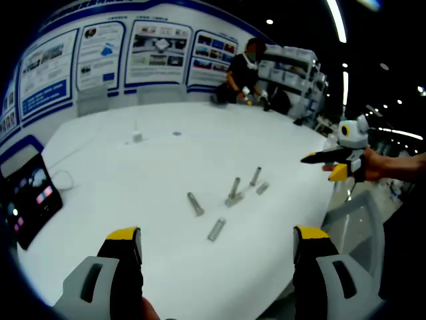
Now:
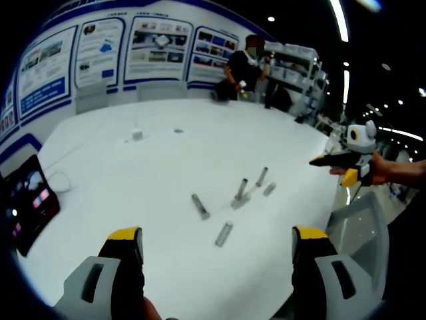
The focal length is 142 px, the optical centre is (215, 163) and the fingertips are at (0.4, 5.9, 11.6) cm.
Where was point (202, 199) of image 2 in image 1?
[197, 197]
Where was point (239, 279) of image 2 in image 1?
[232, 274]
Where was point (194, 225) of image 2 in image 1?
[188, 221]
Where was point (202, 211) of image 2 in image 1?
[197, 209]
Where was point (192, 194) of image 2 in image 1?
[187, 192]
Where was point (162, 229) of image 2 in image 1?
[158, 226]
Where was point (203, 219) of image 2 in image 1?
[197, 216]
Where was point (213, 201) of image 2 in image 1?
[208, 200]
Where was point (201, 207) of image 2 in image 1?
[196, 204]
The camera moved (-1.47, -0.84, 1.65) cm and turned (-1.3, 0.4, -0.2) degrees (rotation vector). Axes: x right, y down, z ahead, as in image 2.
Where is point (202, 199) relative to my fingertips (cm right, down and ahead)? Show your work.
In image 1: (197, 197)
Lens distortion: small
With the camera's turn undone = (197, 197) rotated by (1.3, -0.4, 0.2) degrees = (196, 194)
Parallax in x = 196 - 202 = -6 px, too small to triangulate
Depth by eye ≈ 29.6 cm
Right of the camera ≈ -2.8 cm
Down from the camera ≈ 7.8 cm
Offset = (right, down, depth) - fingertips = (-2.8, 7.8, 29.6) - (0.4, 5.9, 11.6) = (-3.2, 1.9, 18.0) cm
Between the fingers? no
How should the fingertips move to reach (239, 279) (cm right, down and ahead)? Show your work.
In image 1: (232, 274)
Lens distortion: too large to triangulate
Depth by eye ≈ 16.7 cm
Right of the camera ≈ 3.9 cm
Down from the camera ≈ 18.6 cm
Offset = (right, down, depth) - fingertips = (3.9, 18.6, 16.7) - (0.4, 5.9, 11.6) = (3.5, 12.7, 5.1) cm
Between the fingers? no
